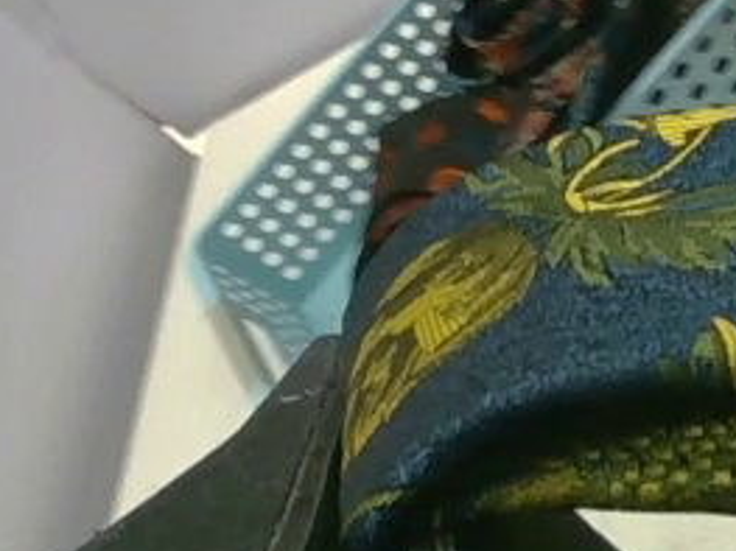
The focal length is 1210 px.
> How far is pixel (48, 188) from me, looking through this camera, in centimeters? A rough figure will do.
approximately 86 cm
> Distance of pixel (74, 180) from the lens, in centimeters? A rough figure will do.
approximately 88 cm
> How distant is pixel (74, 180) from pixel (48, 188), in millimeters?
approximately 25 mm
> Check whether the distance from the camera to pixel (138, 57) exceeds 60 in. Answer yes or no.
no
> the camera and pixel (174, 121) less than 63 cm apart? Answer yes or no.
no
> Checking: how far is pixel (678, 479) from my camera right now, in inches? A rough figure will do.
approximately 3 in
